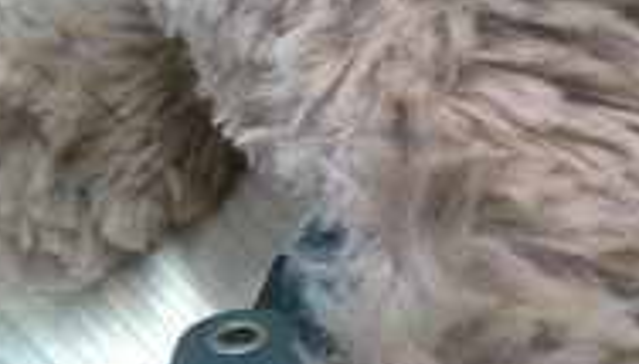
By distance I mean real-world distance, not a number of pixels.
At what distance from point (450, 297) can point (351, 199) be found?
0.60 inches

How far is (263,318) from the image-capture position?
0.260 ft

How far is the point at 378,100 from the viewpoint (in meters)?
0.074

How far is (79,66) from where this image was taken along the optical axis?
0.131 m

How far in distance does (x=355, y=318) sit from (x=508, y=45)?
30 millimetres

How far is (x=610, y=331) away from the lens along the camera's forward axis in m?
0.059

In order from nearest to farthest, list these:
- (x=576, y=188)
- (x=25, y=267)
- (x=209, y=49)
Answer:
1. (x=576, y=188)
2. (x=209, y=49)
3. (x=25, y=267)

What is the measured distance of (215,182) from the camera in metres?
0.160

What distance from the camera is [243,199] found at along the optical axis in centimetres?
16.9

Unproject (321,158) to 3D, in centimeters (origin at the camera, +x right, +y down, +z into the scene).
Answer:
(0.0, -0.2, 7.8)

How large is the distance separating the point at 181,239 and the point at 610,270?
114mm

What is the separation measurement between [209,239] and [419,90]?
96 mm

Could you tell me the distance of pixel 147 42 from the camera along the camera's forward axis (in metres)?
0.138

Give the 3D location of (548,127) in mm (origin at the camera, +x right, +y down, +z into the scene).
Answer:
(22, -5, 68)

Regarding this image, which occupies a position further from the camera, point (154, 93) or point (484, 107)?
point (154, 93)

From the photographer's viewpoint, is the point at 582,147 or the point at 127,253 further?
the point at 127,253

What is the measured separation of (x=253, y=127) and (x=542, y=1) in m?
0.036

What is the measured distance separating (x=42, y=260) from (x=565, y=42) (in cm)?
10.1

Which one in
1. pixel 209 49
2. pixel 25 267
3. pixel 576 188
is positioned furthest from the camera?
pixel 25 267

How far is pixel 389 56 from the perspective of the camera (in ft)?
0.245

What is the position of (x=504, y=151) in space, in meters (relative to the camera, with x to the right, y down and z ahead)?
(0.018, -0.003, 0.068)

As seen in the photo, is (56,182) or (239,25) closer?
(239,25)

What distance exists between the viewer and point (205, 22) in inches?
3.56
